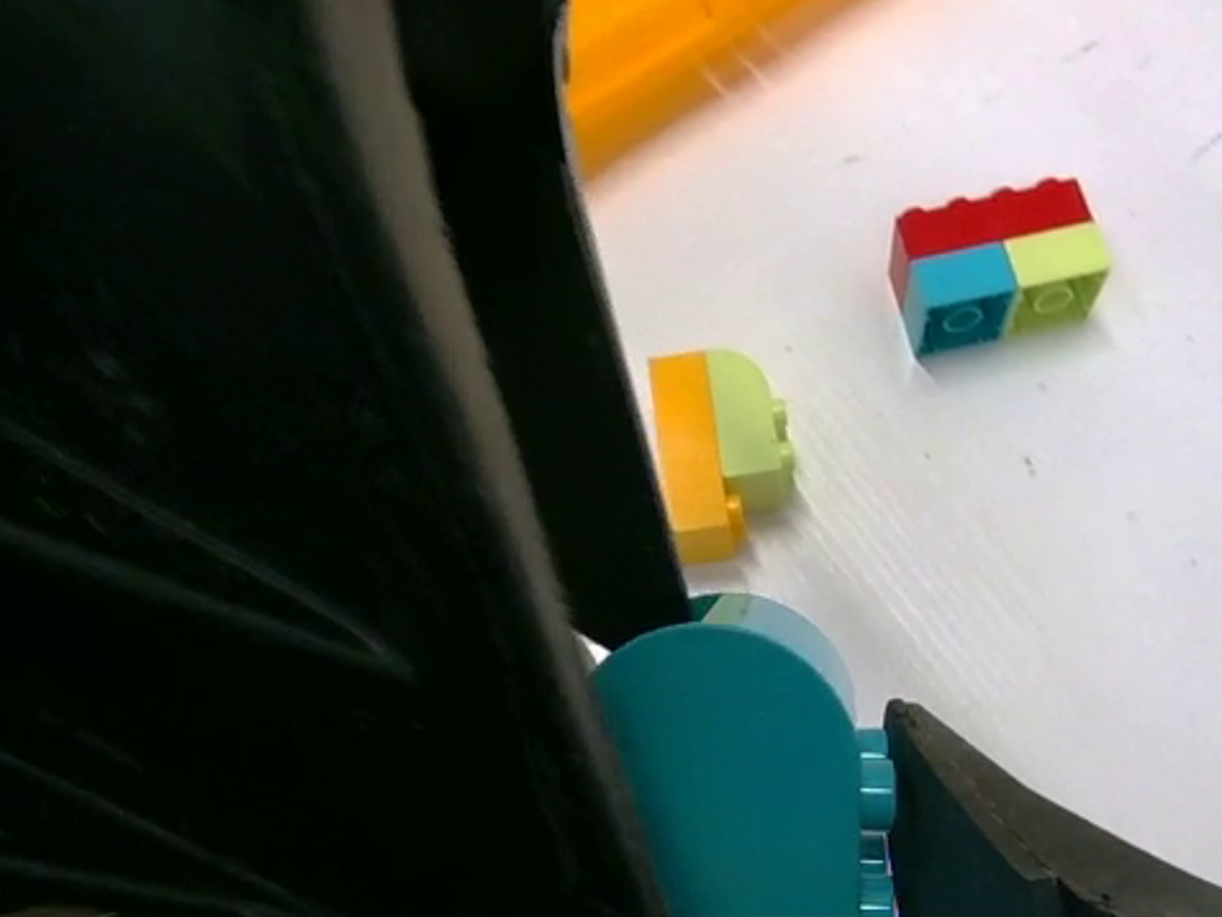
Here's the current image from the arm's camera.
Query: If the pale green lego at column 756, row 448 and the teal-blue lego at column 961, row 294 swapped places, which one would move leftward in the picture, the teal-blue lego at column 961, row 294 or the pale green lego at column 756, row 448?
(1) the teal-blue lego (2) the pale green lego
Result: (1) the teal-blue lego
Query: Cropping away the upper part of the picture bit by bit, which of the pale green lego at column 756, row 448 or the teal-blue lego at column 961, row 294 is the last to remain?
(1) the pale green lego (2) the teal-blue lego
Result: (1) the pale green lego
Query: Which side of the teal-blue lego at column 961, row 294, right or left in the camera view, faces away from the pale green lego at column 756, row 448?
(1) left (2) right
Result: (2) right
